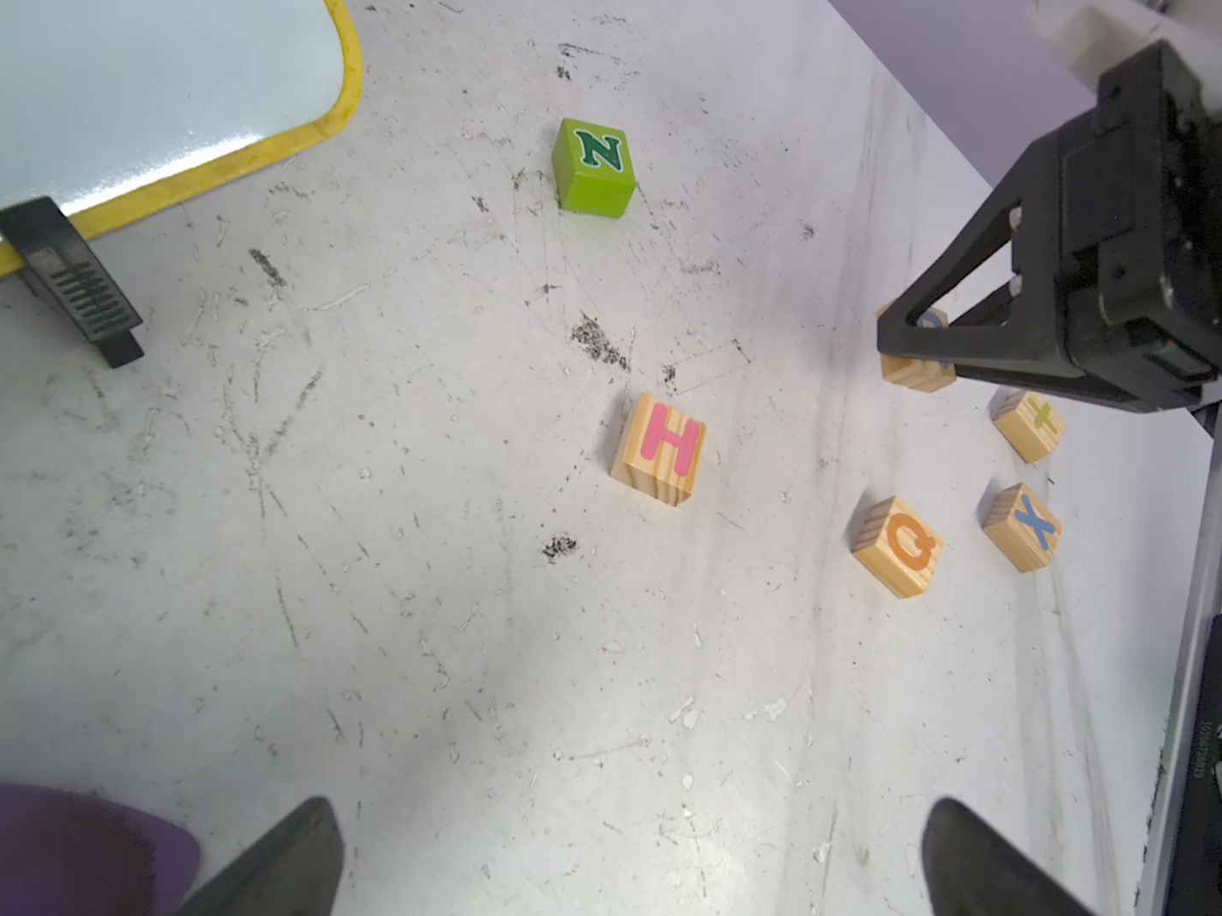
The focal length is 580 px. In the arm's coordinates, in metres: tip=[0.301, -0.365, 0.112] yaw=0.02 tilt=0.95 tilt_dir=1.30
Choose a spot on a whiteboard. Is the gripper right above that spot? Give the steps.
Whiteboard: pixel (1, 99)
Where the gripper would land: (527, 812)
Offset right in the image ≈ -0.146 m
Offset up in the image ≈ 0.144 m
Image right, in the arm's axes = (cos(yaw), sin(yaw)) = (cos(0.02), sin(0.02)) = (1.000, 0.020)
Image up, in the arm's axes = (-sin(yaw), cos(yaw)) = (-0.020, 1.000)
Move = offset right · image right + offset up · image up = -0.146 · (1.000, 0.020) + 0.144 · (-0.020, 1.000) = (-0.149, 0.141) m
Goal = tip + move = (0.301, -0.365) + (-0.149, 0.141) = (0.152, -0.224) m
Distance to move = √((-0.149)² + 0.141²) = 0.205 m
Lined up (within 0.02 m)? 0.205 ≥ 0.02, so no
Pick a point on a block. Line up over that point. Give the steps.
Block: pixel (593, 150)
Where the gripper would land: (527, 812)
Offset right in the image ≈ 0.004 m
Offset up in the image ≈ 0.235 m
Image right, in the arm's axes = (cos(yaw), sin(yaw)) = (cos(0.02), sin(0.02)) = (1.000, 0.020)
Image up, in the arm's axes = (-sin(yaw), cos(yaw)) = (-0.020, 1.000)
Move = offset right · image right + offset up · image up = 0.004 · (1.000, 0.020) + 0.235 · (-0.020, 1.000) = (-0.001, 0.235) m
Goal = tip + move = (0.301, -0.365) + (-0.001, 0.235) = (0.300, -0.130) m
Distance to move = √((-0.001)² + 0.235²) = 0.235 m
Lined up before the move (within 0.02 m)? 0.235 ≥ 0.02, so no
